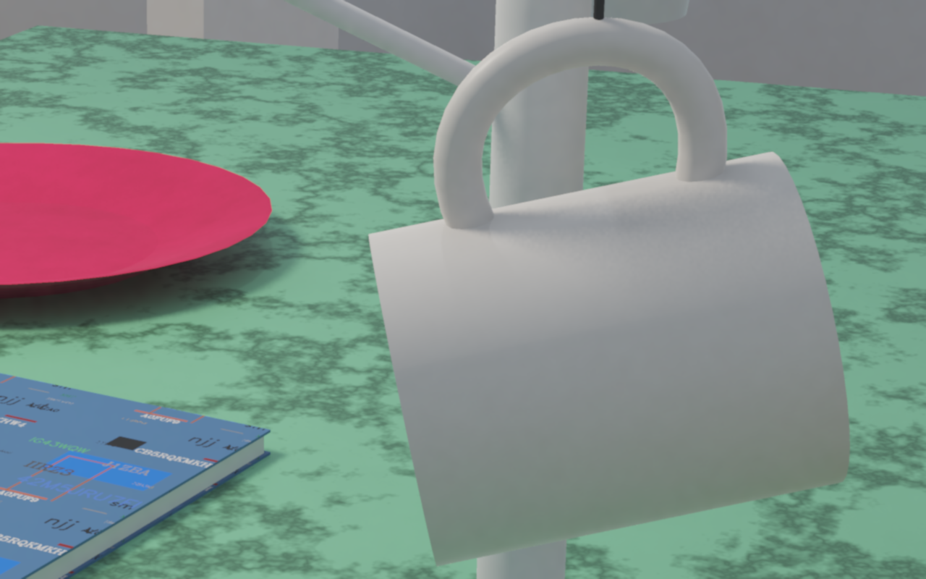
Of the two, the surface at (79, 234) and the mug near (608, 323), which one is farther back?
the surface at (79, 234)
Of the two, the surface at (610, 360) and the surface at (907, 209), which one is farther back?
the surface at (907, 209)
Of the two, the surface at (48, 453) and the surface at (872, 119), which one is farther back?
the surface at (872, 119)
The surface at (22, 389) — depth?
832 millimetres
Between the surface at (22, 389) and the mug near (608, 323), how far is it?
444 millimetres
Distance of the surface at (254, 473) from the lens?
784 millimetres
Measure the straight-line distance from the surface at (48, 453) to the surface at (907, 209).
551 millimetres
how far is it the surface at (610, 360) to the surface at (254, 473)
370 millimetres
